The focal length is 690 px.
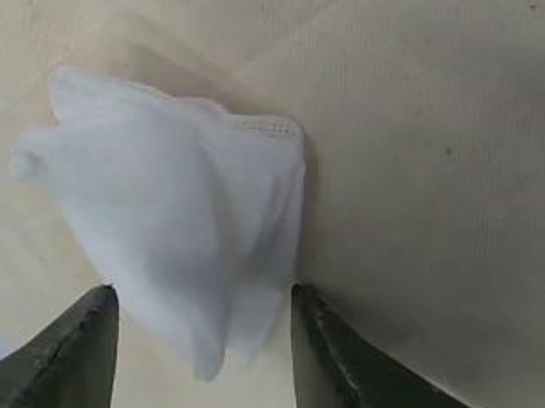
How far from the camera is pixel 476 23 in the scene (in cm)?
9.5

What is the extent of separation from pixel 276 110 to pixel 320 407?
5.5 cm

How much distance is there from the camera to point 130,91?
5.13 inches

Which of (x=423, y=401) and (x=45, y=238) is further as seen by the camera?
(x=45, y=238)

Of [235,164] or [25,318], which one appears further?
[25,318]

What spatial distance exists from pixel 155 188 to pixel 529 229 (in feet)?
0.214

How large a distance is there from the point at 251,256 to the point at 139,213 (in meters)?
0.023

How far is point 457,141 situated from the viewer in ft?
0.350

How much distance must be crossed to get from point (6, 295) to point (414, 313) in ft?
0.570

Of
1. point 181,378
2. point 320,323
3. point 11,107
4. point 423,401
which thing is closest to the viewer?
point 423,401

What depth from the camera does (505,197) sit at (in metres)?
0.107

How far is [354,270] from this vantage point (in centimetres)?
13.6

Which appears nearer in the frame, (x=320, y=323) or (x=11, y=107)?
(x=320, y=323)

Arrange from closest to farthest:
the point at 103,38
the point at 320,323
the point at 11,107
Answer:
the point at 320,323, the point at 103,38, the point at 11,107

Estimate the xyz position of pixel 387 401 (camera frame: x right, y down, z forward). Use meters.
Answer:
(0.014, 0.025, 0.087)

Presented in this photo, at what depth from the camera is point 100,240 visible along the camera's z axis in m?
0.139

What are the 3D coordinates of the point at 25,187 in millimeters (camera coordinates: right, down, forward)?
(-71, -5, 195)

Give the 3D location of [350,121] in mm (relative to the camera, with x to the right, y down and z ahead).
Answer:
(13, -14, 116)

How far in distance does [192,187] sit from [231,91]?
0.019 metres

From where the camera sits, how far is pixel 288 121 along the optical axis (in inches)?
4.86

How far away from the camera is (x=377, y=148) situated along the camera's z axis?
0.116 metres

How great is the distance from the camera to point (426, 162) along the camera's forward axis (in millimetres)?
112

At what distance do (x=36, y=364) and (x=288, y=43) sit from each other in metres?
0.064
